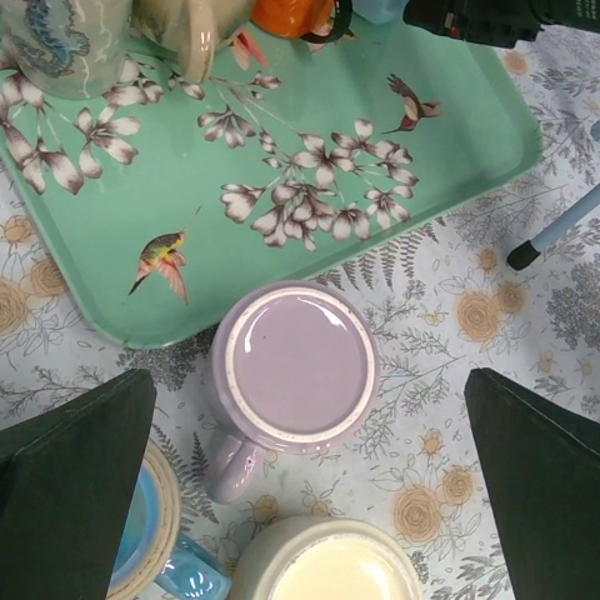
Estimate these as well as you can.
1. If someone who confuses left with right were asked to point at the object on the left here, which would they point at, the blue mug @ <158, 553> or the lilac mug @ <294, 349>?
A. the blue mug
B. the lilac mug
B.
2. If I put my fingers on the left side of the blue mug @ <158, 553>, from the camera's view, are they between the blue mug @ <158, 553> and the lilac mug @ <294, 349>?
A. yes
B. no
B.
